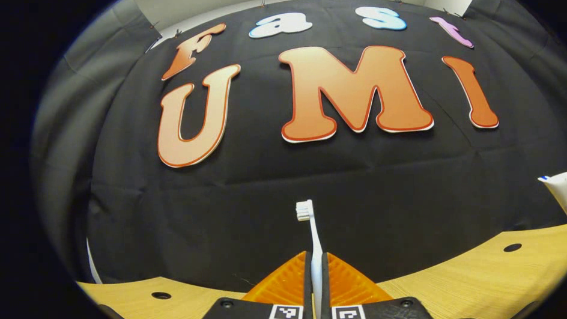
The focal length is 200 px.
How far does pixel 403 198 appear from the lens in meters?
0.36

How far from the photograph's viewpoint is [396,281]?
0.30 meters

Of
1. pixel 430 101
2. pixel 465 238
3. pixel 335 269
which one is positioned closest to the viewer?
pixel 335 269

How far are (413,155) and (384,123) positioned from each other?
0.11 m

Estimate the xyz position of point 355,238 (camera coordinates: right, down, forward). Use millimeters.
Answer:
(150, 192, 358)

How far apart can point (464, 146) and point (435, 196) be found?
7.81 inches

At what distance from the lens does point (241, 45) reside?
55.9 cm

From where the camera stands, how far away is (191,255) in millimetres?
407

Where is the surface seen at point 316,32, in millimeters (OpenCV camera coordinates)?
(88, -505, 528)

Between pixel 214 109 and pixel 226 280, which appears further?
pixel 214 109

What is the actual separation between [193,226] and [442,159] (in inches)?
26.32

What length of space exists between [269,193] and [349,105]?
30.1cm

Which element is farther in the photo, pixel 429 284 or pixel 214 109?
pixel 214 109

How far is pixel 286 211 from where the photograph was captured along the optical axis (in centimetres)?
39.8

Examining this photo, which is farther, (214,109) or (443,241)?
(214,109)

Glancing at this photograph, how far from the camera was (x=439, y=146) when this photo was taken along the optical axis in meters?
0.38

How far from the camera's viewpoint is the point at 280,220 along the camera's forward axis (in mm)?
395

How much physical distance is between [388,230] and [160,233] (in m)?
0.61

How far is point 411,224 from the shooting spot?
34.2 centimetres

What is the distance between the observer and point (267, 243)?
386mm

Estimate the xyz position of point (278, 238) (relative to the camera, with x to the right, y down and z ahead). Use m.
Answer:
(-0.015, 0.192, 0.385)

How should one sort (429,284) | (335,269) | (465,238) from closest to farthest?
(335,269)
(429,284)
(465,238)

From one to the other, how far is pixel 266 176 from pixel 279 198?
2.45 inches
